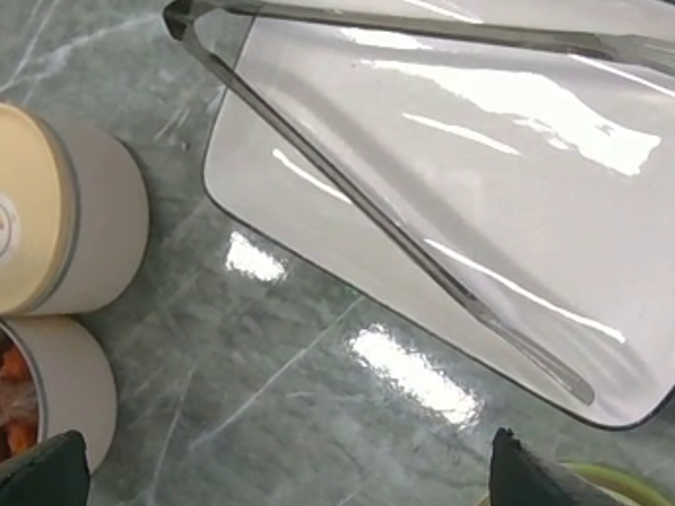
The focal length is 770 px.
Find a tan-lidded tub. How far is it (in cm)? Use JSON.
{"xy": [36, 199], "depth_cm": 40.6}
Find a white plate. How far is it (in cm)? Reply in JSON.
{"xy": [607, 202], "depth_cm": 30.6}
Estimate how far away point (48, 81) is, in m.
0.495
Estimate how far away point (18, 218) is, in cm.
41.8
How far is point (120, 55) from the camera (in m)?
0.462
